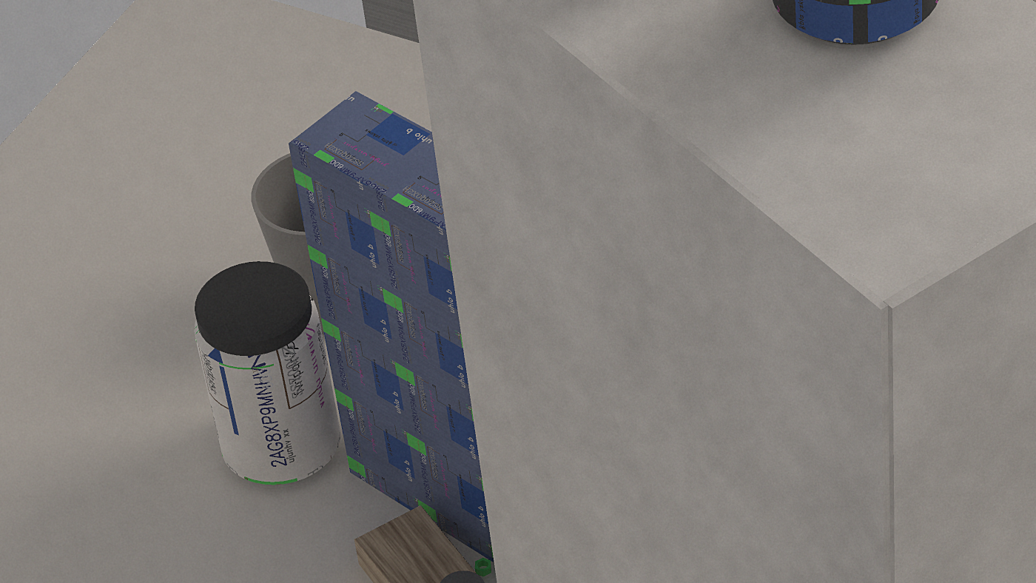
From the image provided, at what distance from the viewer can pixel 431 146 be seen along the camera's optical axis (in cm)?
177.6

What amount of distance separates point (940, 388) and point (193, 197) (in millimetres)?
986

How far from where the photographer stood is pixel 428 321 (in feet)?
5.91

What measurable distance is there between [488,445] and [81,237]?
0.58 meters

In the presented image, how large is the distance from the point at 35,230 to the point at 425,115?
282mm

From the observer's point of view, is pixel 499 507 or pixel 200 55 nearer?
pixel 499 507

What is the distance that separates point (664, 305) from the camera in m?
1.40

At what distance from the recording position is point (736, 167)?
1297 millimetres

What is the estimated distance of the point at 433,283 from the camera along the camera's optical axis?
177.1cm

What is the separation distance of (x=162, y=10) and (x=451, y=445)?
59.2cm

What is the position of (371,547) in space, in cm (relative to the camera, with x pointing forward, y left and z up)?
(190.7, 8.8, -15.4)

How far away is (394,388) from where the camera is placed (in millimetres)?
1877

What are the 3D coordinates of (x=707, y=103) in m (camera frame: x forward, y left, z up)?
(1.327, -0.079, 0.079)

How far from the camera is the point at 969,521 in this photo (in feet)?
4.45

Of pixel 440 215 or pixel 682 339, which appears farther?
pixel 440 215

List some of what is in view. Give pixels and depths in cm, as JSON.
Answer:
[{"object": "jar", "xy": [266, 373], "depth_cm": 190.6}]

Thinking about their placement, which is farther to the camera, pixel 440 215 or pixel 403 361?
pixel 403 361

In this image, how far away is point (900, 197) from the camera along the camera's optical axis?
4.187 feet
